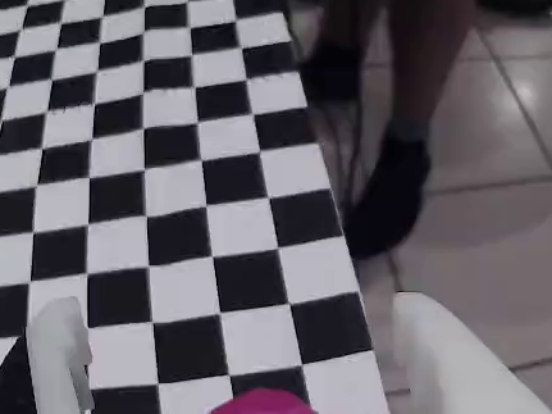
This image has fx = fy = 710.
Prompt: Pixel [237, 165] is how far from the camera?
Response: The distance between the lens and pixel [237, 165] is 23.8cm.

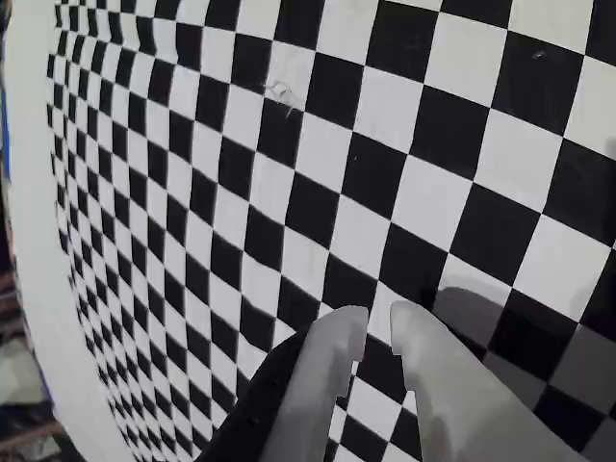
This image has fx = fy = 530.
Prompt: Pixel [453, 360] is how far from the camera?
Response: The distance between the lens and pixel [453, 360] is 9.6cm.

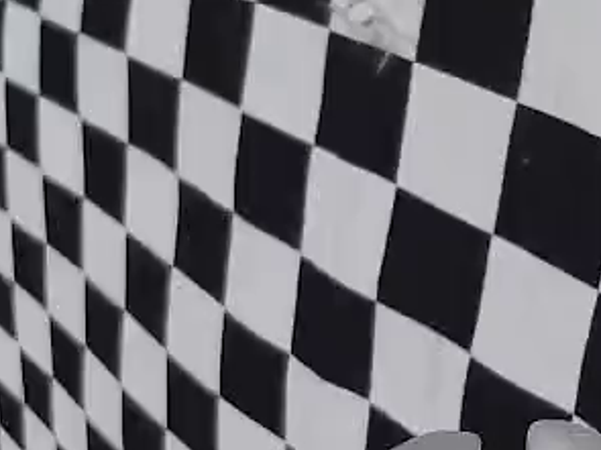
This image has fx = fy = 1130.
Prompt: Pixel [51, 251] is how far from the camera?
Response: The distance between the lens and pixel [51, 251] is 27.9cm.

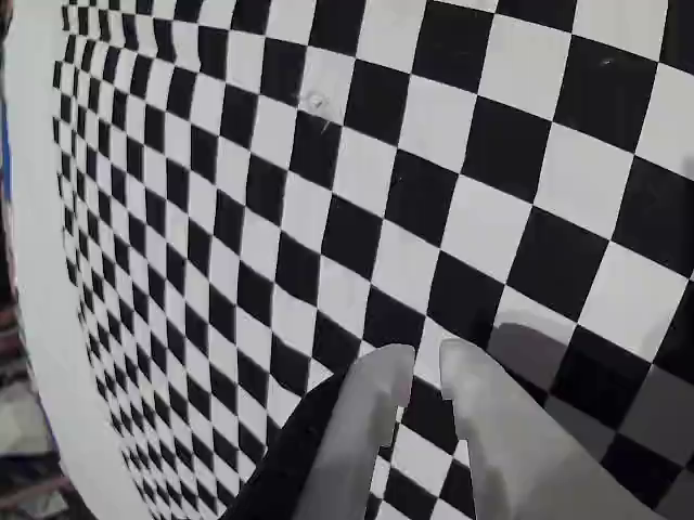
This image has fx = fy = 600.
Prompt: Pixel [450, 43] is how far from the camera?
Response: The distance between the lens and pixel [450, 43] is 13.4cm.

